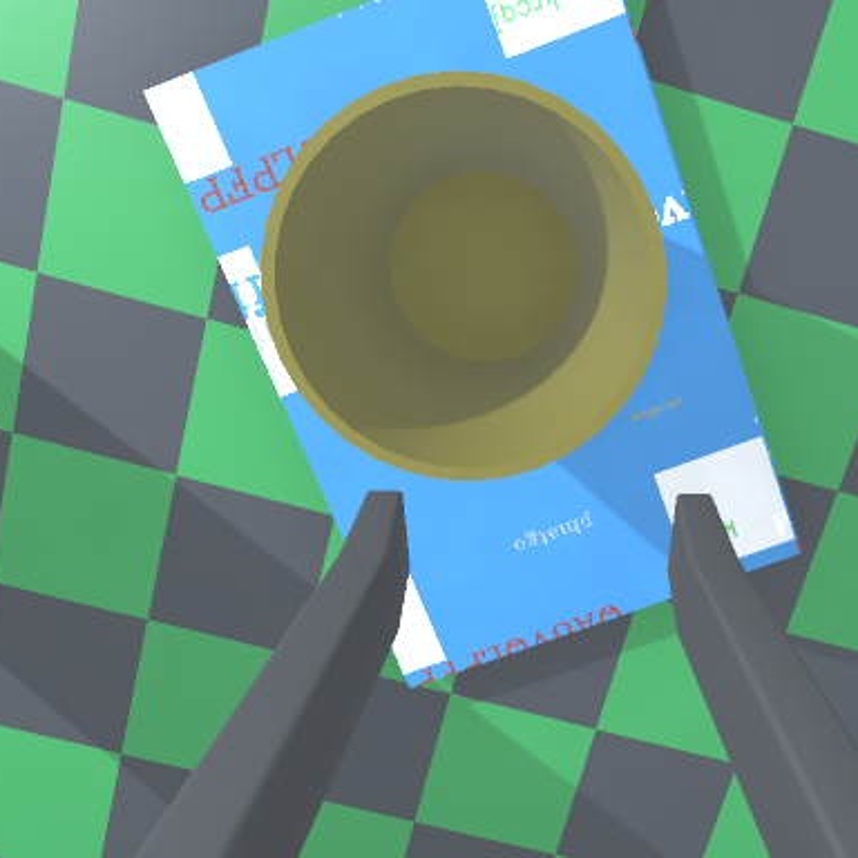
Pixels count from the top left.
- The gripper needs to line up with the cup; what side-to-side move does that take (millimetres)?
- left: 23 mm
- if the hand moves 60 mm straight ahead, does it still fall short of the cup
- yes
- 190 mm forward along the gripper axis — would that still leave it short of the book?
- no
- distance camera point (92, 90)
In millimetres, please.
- about 265 mm
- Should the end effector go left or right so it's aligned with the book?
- right
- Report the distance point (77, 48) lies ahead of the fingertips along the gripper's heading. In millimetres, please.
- about 161 mm
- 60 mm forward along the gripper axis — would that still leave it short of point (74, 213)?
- yes
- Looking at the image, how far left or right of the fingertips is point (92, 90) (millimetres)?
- left: 133 mm
